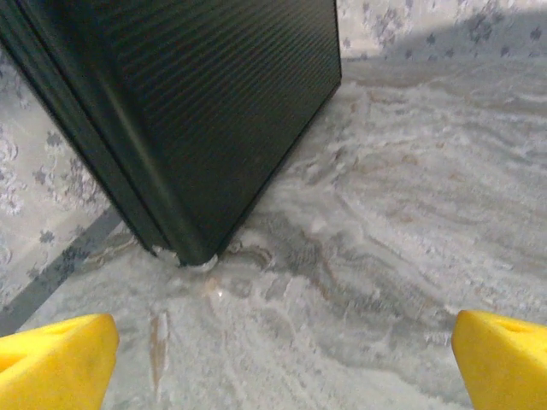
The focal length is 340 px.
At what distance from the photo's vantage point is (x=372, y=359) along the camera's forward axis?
18.2 centimetres

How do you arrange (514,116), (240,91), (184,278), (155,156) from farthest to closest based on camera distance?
(514,116) > (184,278) > (240,91) > (155,156)

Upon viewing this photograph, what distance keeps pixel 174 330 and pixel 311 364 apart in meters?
0.09

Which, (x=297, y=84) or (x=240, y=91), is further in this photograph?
(x=297, y=84)

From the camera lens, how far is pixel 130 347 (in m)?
0.22

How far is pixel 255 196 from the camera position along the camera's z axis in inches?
10.76

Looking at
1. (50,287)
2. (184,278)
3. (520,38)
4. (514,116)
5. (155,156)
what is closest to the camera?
(155,156)

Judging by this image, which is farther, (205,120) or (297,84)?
(297,84)

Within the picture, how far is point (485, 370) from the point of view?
0.08 meters

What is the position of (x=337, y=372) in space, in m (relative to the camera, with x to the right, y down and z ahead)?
(0.032, 0.091, 0.180)

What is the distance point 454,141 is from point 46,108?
1.021ft

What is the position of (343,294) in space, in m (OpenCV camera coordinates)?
(0.042, 0.057, 0.214)

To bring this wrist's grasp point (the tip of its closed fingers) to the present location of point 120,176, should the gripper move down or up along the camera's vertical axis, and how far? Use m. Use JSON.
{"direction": "up", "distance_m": 0.051}

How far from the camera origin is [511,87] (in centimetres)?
35.3

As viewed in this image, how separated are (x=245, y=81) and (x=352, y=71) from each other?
10.90 inches

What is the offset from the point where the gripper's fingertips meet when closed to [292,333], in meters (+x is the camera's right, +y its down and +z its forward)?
(0.008, 0.042, 0.109)

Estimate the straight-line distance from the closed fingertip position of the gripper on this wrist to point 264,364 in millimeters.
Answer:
114

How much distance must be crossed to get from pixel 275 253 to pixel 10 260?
0.732 ft

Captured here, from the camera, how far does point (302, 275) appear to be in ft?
0.76

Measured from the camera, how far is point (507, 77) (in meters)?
0.37

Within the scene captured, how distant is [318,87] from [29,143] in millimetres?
265

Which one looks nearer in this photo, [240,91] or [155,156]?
[155,156]

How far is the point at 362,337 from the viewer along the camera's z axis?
0.19 meters

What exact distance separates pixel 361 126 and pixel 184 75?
0.724 ft

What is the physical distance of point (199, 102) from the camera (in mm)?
195

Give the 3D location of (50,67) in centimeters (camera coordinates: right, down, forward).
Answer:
(-9.7, -5.9, 14.1)

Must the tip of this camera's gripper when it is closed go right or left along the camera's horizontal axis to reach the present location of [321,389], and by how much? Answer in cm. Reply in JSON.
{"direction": "right", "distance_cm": 2.2}
